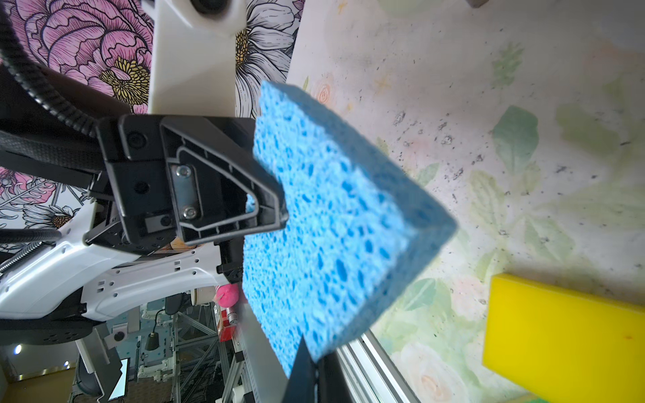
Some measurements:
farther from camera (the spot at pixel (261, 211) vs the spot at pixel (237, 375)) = The spot at pixel (237, 375)
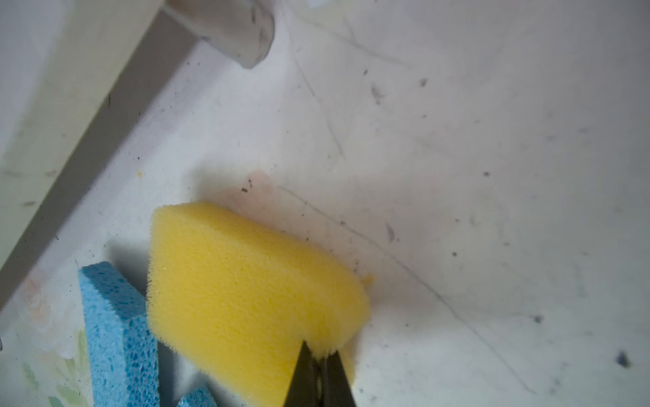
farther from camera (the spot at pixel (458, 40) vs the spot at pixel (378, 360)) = The spot at pixel (378, 360)
